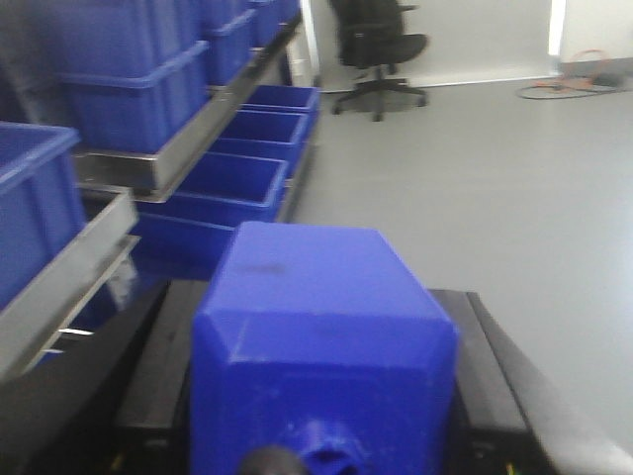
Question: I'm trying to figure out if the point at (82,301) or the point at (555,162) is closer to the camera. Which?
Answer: The point at (82,301) is closer.

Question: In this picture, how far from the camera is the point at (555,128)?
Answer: Estimated at 8.5 feet.

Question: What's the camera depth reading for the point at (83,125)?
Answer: 3.1 feet, roughly.

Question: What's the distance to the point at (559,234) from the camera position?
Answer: 5.9 feet, roughly.

